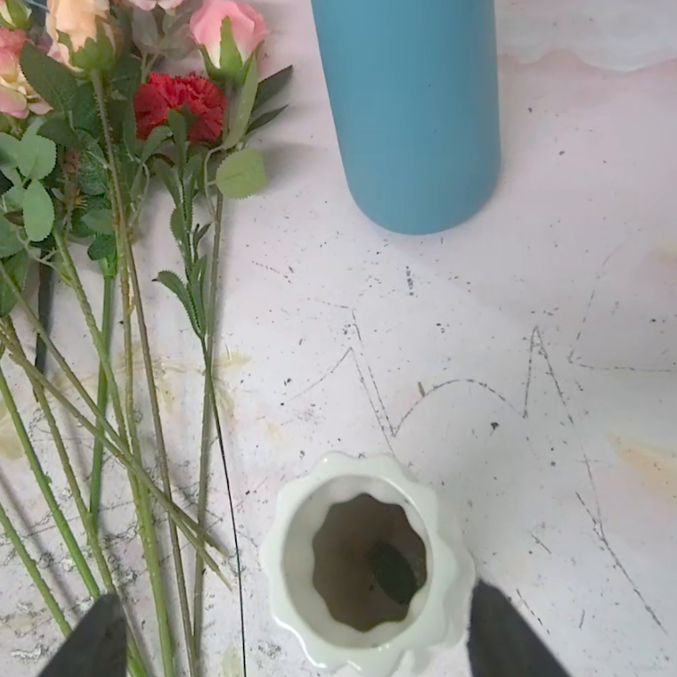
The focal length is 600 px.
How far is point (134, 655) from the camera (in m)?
0.33
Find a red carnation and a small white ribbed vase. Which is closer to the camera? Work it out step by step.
Red carnation: at (180, 101), depth ≈ 42.2 cm
Small white ribbed vase: at (367, 653), depth ≈ 14.6 cm
Depths: 14.6 < 42.2
Closer: small white ribbed vase
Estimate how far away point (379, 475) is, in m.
0.16
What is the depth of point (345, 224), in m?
0.41
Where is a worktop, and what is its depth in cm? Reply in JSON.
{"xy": [646, 362], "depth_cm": 32.2}
